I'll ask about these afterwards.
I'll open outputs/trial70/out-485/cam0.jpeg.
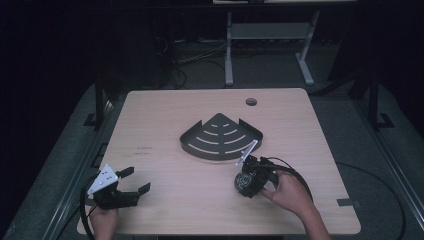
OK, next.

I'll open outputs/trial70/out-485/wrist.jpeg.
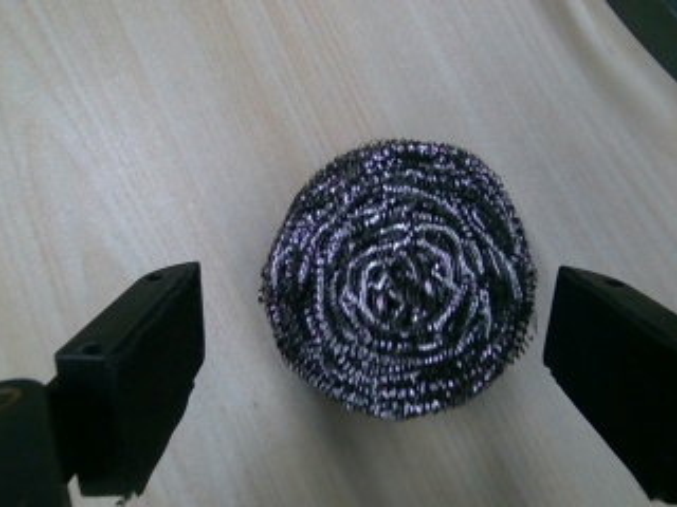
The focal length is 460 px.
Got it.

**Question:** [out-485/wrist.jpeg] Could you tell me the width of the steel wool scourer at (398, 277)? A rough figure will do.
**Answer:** Roughly 58 millimeters.

